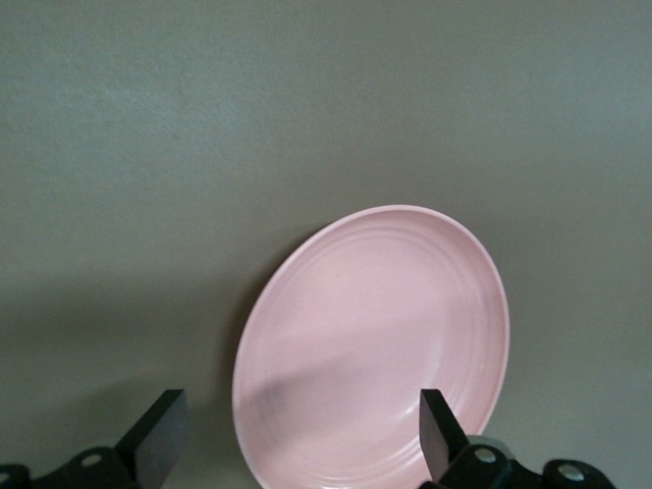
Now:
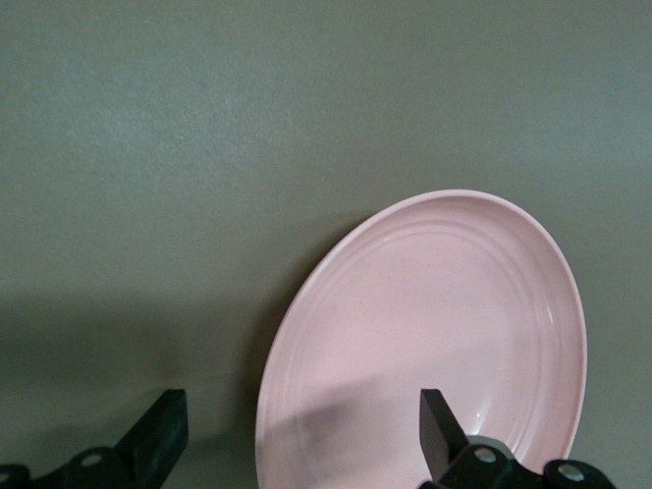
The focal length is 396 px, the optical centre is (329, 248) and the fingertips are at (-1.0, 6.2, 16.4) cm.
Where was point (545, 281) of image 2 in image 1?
[473, 271]
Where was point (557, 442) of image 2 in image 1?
[487, 396]
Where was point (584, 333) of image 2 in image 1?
[506, 311]
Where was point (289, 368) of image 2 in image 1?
[259, 350]
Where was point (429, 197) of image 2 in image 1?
[372, 211]
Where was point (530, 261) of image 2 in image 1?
[460, 255]
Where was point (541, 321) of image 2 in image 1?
[472, 302]
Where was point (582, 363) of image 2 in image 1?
[505, 335]
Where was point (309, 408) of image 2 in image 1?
[277, 380]
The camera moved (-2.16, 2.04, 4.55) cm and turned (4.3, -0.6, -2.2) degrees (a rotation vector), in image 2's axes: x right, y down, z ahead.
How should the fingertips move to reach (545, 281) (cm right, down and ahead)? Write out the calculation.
In image 1: (473, 271)
Lens distortion: small
Without the rotation = (473, 271) rotated by (-4.3, 0.6, 2.2) degrees = (477, 307)
Shift in x = 477 - 545 = -68 px
Pixels from centre = 477 - 329 = 148 px
Depth = (focal length * move right - pixels from centre * move ahead) / shift = (396 * (-2.16) - 148 * 4.55) / (-68) = (-855.36 - 673.4) / (-68) = -1528.76 / (-68) = 22.5 cm
Right of the camera = (x - centre x) * depth / focal length = (545 - 329) * 22.5 / 396 = 12.3 cm
Down from the camera = (y - centre y) * depth / focal length = (281 - 248) * 22.5 / 396 = 1.9 cm
Offset = (right, down, depth) - fingertips = (12.3, 1.9, 22.5) - (-1.0, 6.2, 16.4) = (13.3, -4.3, 6.1) cm
Is that point where the fingertips would close? no
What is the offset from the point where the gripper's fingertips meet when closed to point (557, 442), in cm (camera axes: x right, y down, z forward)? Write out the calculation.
In image 1: (487, 396)
Lens distortion: small
Without the rotation = (487, 396) rotated by (-4.3, 0.6, 2.2) degrees = (490, 438)
Shift in x = 490 - 557 = -67 px
Pixels from centre = 490 - 329 = 161 px
Depth = (focal length * move right - pixels from centre * move ahead) / shift = (396 * (-2.16) - 161 * 4.55) / (-67) = (-855.36 - 732.55) / (-67) = -1587.91 / (-67) = 23.7 cm
Right of the camera ~ 13.8 cm
Down from the camera ~ 11.7 cm
Offset = (right, down, depth) - fingertips = (13.8, 11.7, 23.7) - (-1.0, 6.2, 16.4) = (14.8, 5.5, 7.3) cm
Is that point where the fingertips would close? no
